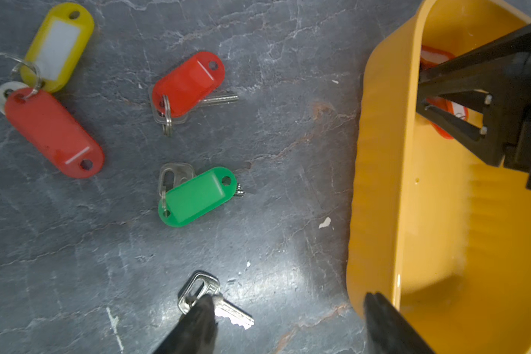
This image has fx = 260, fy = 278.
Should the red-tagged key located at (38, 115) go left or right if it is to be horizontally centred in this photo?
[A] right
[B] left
[A]

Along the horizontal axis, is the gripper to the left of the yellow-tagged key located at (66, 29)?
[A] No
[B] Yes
[A]

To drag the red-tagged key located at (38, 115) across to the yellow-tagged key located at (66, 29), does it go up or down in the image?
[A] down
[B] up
[B]

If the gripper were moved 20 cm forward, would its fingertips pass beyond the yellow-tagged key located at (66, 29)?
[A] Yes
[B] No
[A]

